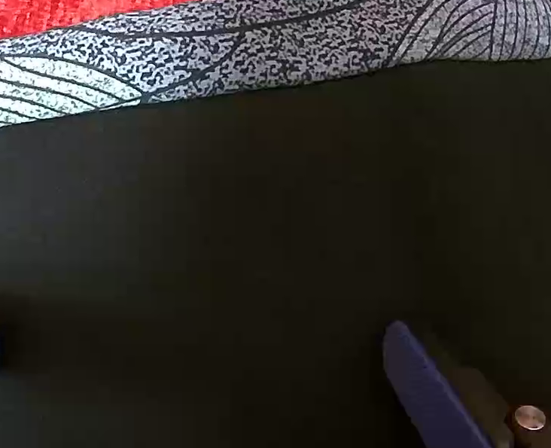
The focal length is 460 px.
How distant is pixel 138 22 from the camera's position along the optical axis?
113mm

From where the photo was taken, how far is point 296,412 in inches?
4.20

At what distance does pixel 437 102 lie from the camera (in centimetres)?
13.0

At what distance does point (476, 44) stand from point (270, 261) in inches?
3.73

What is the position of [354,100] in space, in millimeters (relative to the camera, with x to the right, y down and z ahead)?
(23, -34, 127)

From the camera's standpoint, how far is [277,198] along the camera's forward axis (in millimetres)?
119

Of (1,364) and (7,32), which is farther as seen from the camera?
(7,32)

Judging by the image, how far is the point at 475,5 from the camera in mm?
127

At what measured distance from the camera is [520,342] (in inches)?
4.64

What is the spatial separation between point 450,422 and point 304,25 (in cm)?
10.5

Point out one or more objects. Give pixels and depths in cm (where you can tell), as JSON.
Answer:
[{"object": "blue-grey patterned band", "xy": [183, 47]}, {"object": "black pants", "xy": [220, 235], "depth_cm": 11.4}]

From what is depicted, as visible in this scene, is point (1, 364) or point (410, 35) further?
point (410, 35)

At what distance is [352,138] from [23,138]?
92mm

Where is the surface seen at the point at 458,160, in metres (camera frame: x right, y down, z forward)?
(0.054, -0.017, 0.126)

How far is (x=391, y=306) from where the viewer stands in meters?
0.12

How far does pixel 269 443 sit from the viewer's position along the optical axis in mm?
104

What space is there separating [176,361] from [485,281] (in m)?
0.08
